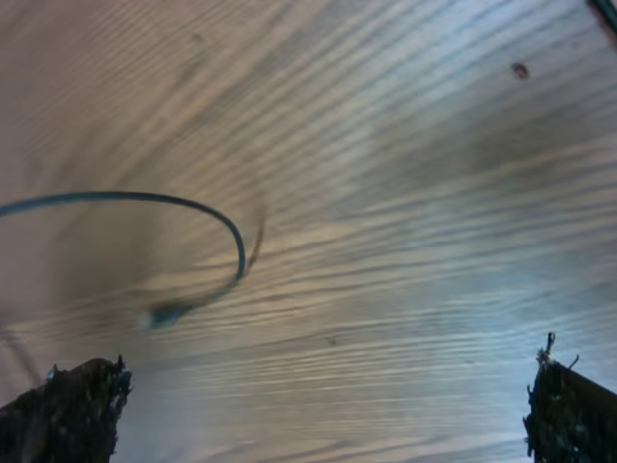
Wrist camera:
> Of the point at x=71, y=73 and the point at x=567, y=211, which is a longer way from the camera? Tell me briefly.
Looks like the point at x=71, y=73.
